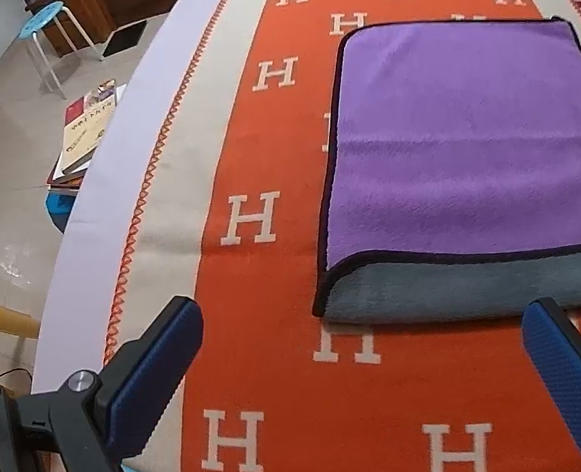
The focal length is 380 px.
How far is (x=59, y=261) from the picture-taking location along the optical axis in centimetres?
33.9

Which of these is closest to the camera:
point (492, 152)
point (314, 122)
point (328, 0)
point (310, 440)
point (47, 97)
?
point (310, 440)

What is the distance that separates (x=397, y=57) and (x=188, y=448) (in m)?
0.397

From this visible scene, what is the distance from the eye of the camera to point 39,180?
1.569 metres

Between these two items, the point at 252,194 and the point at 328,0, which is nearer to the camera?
the point at 252,194

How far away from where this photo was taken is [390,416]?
220 mm

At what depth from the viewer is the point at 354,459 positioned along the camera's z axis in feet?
0.699

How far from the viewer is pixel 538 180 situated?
256mm

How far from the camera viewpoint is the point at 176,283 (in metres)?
0.297

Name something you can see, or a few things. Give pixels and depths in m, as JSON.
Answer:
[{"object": "purple towel", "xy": [486, 145], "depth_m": 0.281}]

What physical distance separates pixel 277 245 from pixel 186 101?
211mm

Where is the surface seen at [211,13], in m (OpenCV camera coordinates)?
(-0.127, -0.312, 0.477)

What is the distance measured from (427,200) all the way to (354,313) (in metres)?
0.102

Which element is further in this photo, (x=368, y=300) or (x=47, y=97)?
(x=47, y=97)

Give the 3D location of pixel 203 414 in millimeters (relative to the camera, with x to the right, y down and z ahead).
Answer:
(-65, 127, 247)

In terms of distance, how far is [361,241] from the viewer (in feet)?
0.880

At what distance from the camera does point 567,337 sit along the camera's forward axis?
0.249 ft

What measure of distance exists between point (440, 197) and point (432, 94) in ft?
0.372
